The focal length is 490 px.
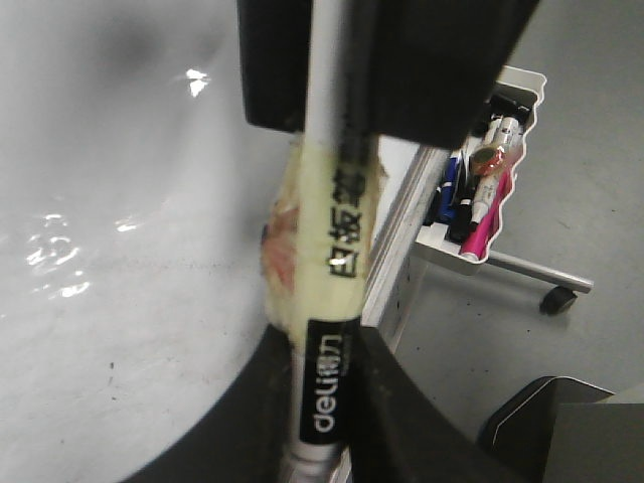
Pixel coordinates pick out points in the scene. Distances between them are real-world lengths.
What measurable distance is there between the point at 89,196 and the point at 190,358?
0.061 metres

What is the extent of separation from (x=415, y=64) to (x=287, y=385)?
2.30 inches

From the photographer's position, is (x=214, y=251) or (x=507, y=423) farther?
(x=507, y=423)

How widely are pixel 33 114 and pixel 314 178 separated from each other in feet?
0.363

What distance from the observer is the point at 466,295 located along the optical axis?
1145 millimetres

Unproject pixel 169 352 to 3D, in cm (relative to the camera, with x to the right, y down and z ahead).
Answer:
(-5.0, 4.3, 16.2)

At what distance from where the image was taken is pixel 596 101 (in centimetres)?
135.7

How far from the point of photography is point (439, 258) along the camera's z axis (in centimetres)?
42.1

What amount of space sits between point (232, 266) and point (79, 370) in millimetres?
57

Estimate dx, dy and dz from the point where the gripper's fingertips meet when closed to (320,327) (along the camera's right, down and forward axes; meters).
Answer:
(0.000, -0.013, -0.023)

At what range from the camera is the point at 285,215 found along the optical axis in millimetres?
100

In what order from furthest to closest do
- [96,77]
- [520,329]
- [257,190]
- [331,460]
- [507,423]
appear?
[520,329]
[507,423]
[257,190]
[96,77]
[331,460]

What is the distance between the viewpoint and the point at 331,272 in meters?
0.092

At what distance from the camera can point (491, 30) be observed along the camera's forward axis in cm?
7.2

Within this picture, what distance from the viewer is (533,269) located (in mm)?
1112

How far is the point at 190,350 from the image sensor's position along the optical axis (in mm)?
165

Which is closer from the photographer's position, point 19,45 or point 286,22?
point 286,22

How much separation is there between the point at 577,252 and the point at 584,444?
1.879 ft

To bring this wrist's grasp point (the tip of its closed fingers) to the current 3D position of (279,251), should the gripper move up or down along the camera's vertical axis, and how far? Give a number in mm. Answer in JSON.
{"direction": "up", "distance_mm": 27}

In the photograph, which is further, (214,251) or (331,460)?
(214,251)

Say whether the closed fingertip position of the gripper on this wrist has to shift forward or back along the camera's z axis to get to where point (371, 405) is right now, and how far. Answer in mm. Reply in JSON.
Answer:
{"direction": "back", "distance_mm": 31}

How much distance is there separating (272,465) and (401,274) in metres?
0.176

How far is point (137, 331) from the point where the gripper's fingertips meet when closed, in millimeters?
73

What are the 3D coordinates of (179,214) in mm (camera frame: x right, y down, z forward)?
(-50, -2, 174)

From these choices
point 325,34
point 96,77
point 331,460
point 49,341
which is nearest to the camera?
point 325,34

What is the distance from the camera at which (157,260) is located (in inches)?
6.57

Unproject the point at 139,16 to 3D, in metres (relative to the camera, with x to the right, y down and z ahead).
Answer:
(-0.065, -0.072, 0.177)
